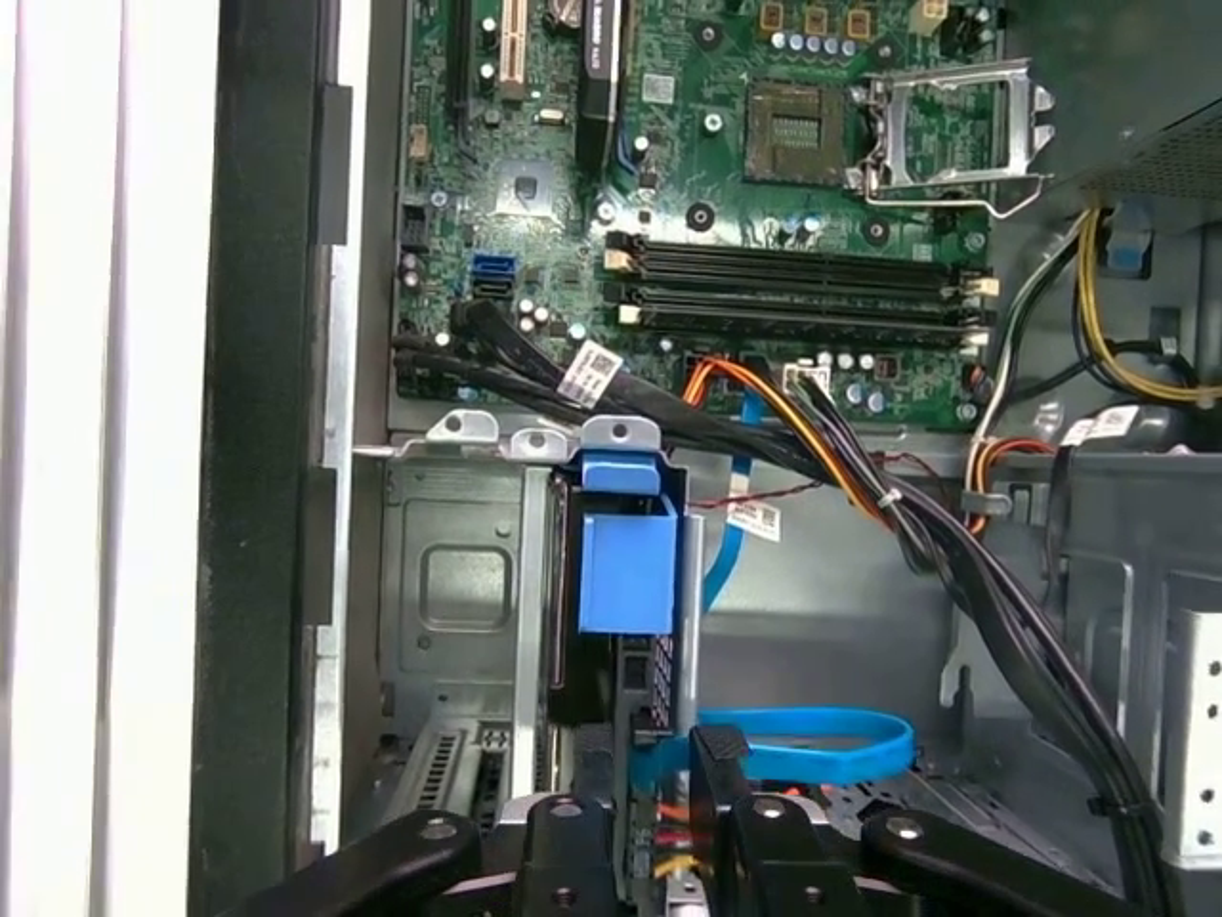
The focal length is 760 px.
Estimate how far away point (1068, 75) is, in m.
0.288
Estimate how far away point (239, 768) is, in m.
0.146
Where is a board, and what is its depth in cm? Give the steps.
Location: (499, 186)
Opposite edges: (402, 200), (984, 216)
Size in pixels = √((984 − 402)² + (216 − 200)²) = 582 px
Actual size ≈ 24.3 cm
Depth = focal length × actual size / size in pixels = 760 × 24.3 / 582 = 31.7 cm
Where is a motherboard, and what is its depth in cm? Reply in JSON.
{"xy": [634, 170], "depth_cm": 30.8}
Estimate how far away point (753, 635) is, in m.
0.337
